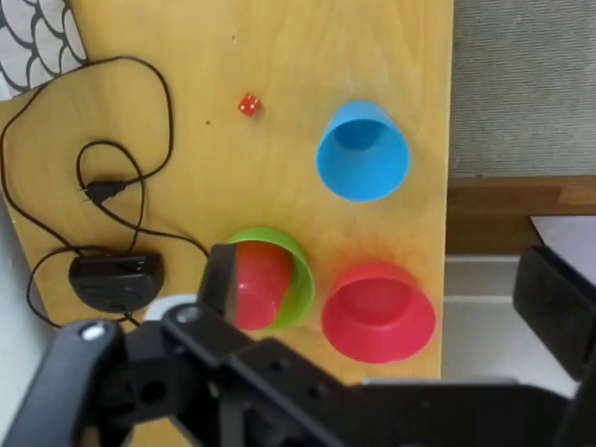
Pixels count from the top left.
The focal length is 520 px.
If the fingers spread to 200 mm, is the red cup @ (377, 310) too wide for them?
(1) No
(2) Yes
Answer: (1) No
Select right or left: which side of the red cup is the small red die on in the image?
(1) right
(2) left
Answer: (2) left
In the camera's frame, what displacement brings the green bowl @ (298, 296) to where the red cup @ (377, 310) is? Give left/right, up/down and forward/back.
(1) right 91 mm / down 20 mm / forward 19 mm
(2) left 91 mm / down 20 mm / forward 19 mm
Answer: (1) right 91 mm / down 20 mm / forward 19 mm
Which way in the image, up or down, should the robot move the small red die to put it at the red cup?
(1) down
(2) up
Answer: (1) down
